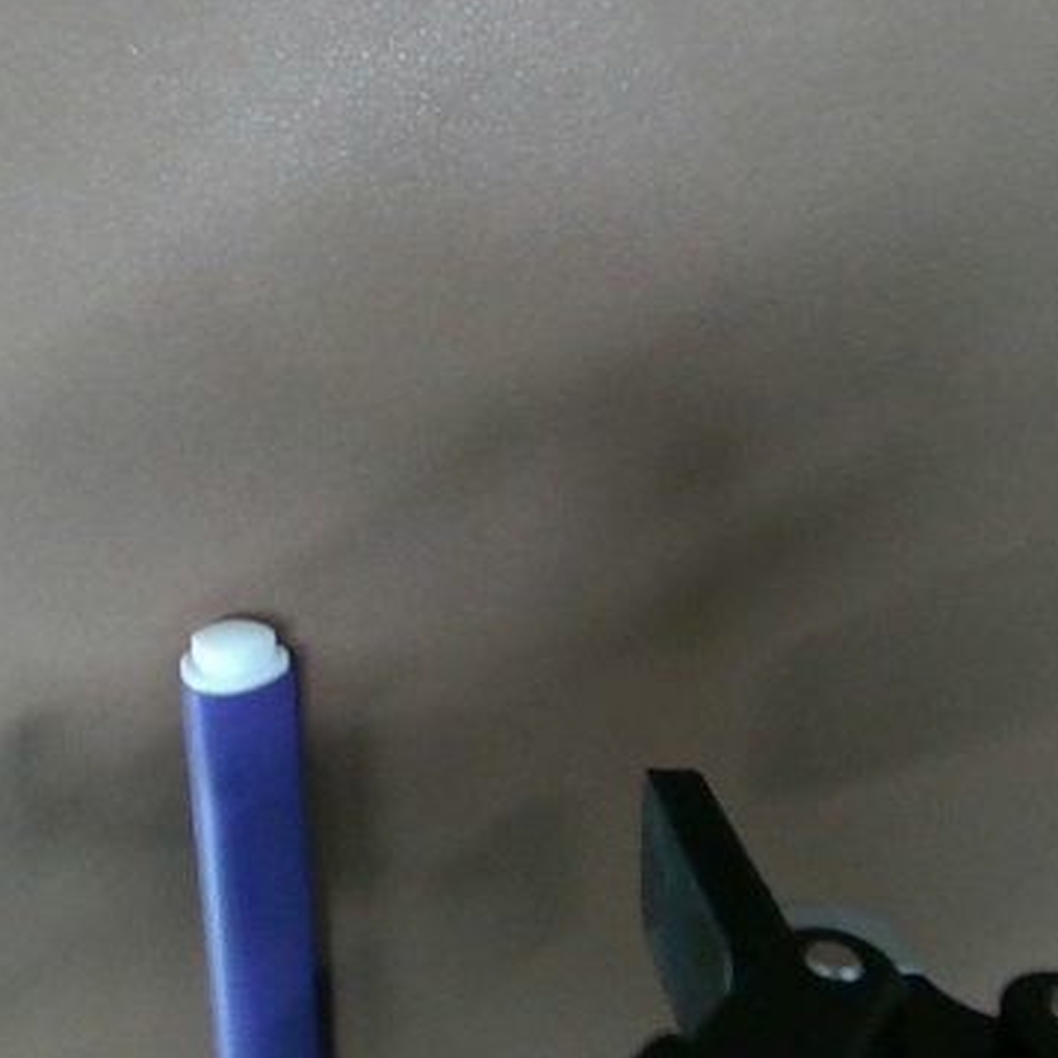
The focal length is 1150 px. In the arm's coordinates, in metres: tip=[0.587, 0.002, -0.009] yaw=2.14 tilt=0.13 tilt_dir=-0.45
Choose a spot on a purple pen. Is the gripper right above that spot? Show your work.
Purple pen: at (240, 684)
Going straight down, the gripper lands at: (306, 797)
Gap right in the image ≈ -0.007 m
Gap up in the image ≈ 0.020 m
Image right, in the arm's axes = (cos(yaw), sin(yaw)) = (cos(2.14), sin(2.14)) = (-0.539, 0.842)
Image up, in the arm's axes = (-sin(yaw), cos(yaw)) = (-0.842, -0.539)
Move = gap right × image right + gap up × image up = -0.007 × (-0.539, 0.842) + 0.020 × (-0.842, -0.539) = (-0.013, -0.017) m
Goal = tip + move = (0.587, 0.002) + (-0.013, -0.017) = (0.574, -0.015) m
Length of the move = √((-0.013)² + (-0.017)²) = 0.021 m
Lined up (within 0.02 m)? 0.021 ≥ 0.02, so no
